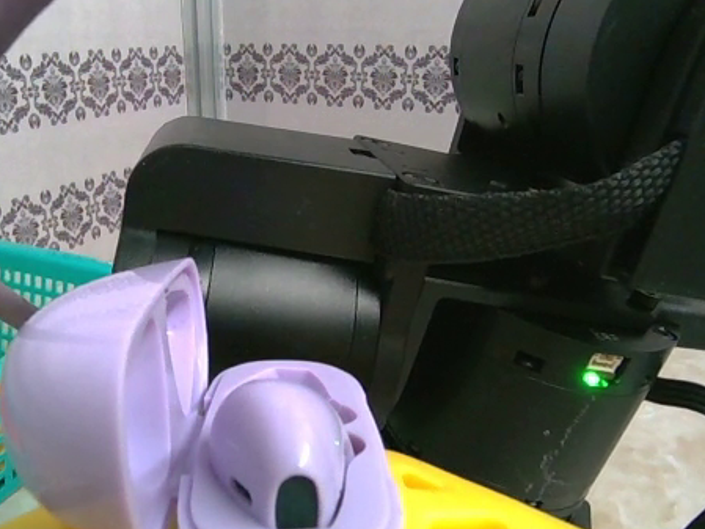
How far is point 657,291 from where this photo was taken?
0.363 ft

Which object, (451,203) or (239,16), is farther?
(239,16)

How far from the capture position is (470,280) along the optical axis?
5.02 inches

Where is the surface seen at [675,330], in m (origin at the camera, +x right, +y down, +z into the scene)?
(0.071, 0.015, 0.144)

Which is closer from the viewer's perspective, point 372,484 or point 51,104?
point 372,484

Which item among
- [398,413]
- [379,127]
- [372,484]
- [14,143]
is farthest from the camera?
[379,127]

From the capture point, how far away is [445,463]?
14.5cm

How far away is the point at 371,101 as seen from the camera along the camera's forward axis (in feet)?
2.32

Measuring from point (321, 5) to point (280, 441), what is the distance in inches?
27.85

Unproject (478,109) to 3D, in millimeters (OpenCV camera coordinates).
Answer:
(30, -38, 153)

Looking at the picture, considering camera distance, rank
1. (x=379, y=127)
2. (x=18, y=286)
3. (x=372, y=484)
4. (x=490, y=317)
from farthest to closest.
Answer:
(x=379, y=127) → (x=18, y=286) → (x=490, y=317) → (x=372, y=484)

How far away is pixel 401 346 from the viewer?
0.12 meters

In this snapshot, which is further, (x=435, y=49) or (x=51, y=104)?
(x=435, y=49)

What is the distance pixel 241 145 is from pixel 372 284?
3.8 cm

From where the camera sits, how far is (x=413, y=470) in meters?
0.08

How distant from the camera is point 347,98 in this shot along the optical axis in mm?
717

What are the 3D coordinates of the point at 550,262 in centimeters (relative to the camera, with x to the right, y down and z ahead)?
(4.1, 0.0, 13.6)

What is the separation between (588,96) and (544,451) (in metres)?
0.07

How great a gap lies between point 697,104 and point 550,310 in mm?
49

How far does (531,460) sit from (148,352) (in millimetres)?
101

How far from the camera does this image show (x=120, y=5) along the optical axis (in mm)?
645

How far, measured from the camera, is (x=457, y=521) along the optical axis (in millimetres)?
75

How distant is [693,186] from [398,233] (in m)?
0.05
